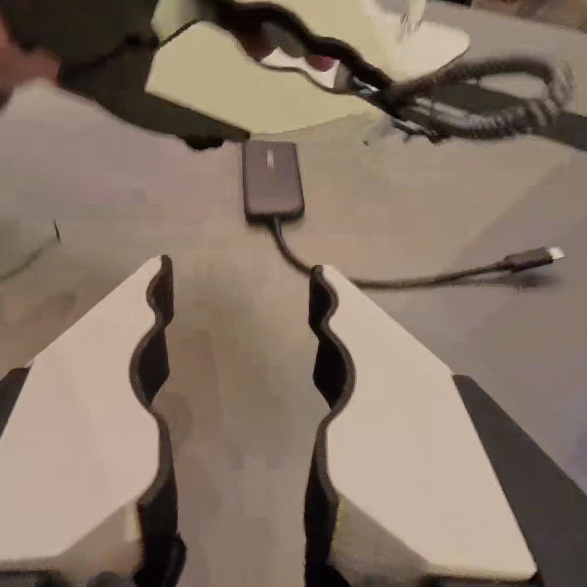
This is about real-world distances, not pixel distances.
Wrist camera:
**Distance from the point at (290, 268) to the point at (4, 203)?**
approximately 224 millimeters

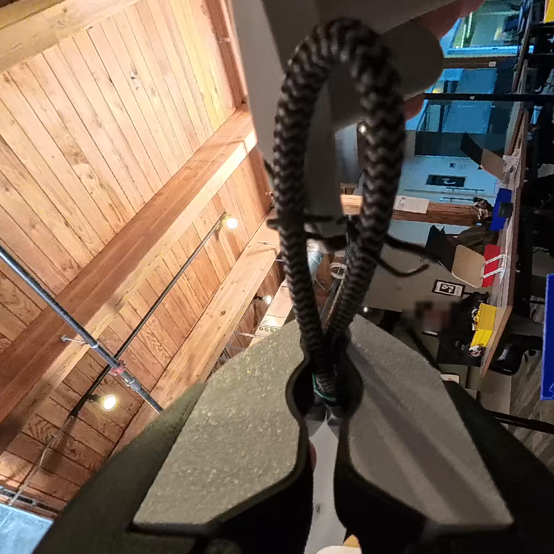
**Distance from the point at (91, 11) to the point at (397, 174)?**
approximately 2877 millimeters

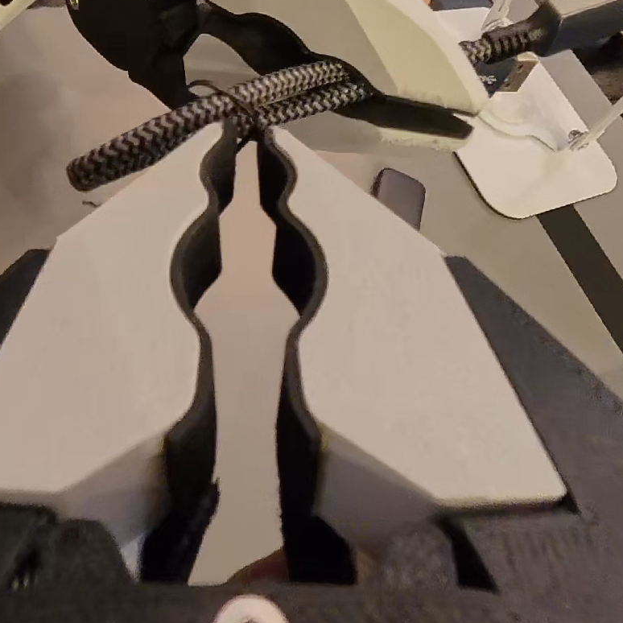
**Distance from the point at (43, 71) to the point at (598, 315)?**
approximately 468 millimeters

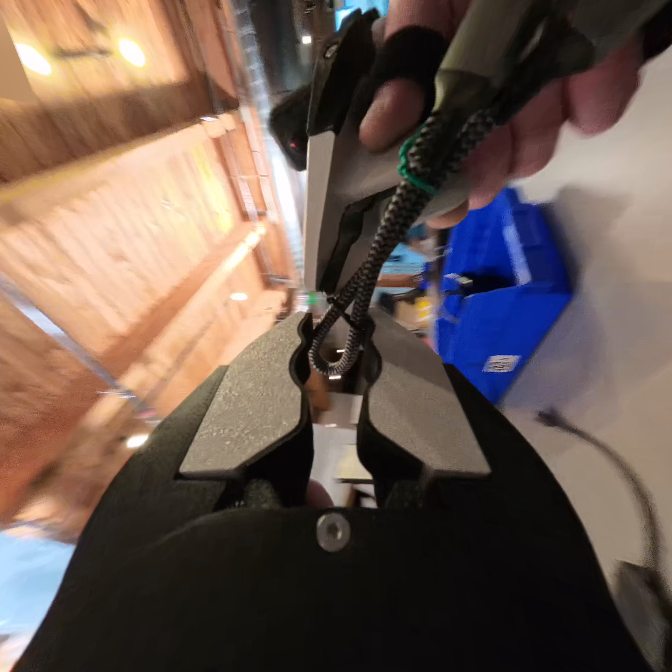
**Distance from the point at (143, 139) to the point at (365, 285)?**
approximately 3526 millimeters

